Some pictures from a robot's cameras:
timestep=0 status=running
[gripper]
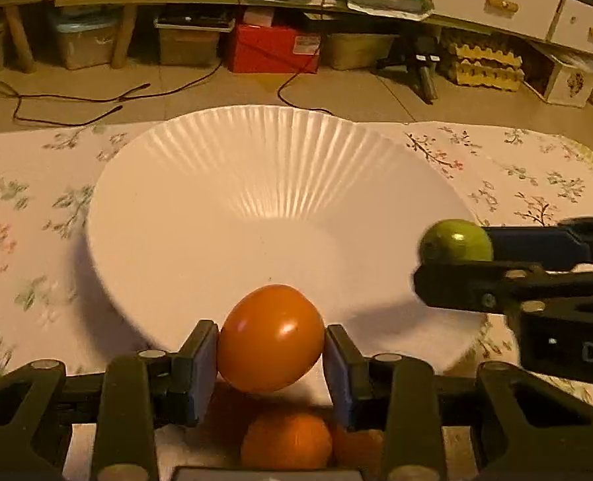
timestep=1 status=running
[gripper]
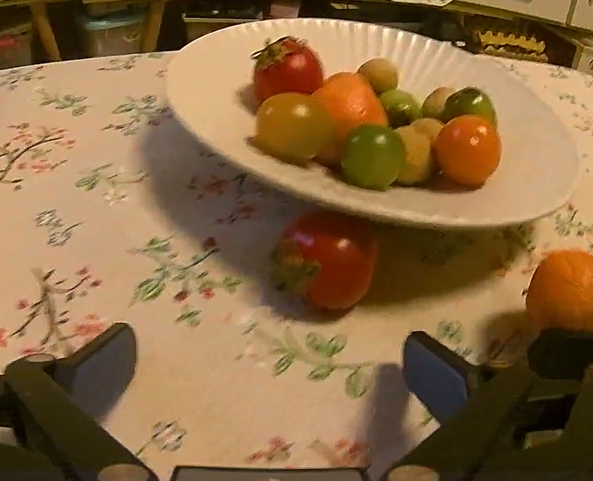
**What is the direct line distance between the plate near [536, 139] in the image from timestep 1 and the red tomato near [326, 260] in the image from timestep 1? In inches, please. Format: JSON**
{"value_in": 5.9}

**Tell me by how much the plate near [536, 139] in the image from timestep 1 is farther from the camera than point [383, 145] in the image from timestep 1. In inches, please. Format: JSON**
{"value_in": 1.5}

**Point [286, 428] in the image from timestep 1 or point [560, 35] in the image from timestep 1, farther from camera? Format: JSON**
{"value": "point [560, 35] in the image from timestep 1"}

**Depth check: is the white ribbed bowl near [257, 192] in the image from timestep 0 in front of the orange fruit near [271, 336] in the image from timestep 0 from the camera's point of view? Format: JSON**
{"value": false}

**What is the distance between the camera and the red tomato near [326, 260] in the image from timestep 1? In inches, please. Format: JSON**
{"value_in": 6.4}

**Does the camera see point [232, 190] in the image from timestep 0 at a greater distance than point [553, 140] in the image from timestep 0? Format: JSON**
{"value": false}

